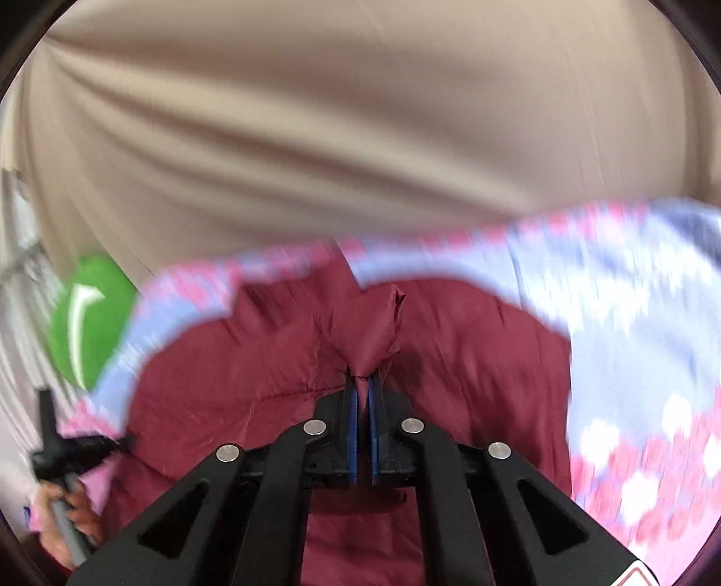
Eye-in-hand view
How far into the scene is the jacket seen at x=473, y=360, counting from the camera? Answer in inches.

6.8 in.

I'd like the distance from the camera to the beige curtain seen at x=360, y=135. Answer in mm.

243 mm.

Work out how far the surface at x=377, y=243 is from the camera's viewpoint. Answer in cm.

37.3 cm.

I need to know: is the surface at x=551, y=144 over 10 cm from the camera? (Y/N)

Y.

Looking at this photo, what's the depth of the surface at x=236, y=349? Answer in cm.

30.2 cm.

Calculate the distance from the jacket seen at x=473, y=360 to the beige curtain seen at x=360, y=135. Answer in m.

0.228 m.

